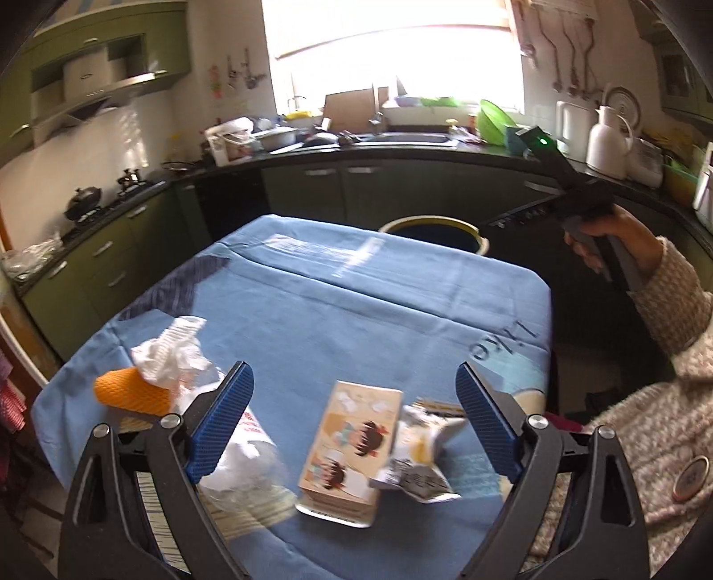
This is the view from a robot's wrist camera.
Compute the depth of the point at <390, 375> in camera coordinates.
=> 0.243 m
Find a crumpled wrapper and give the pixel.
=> <420, 460>
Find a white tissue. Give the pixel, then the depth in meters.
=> <172, 352>, 0.213 m
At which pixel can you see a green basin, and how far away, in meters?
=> <496, 119>, 0.730 m
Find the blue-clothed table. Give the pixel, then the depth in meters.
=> <356, 304>, 0.330 m
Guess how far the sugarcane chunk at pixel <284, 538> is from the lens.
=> I don't see the sugarcane chunk anywhere in the frame.
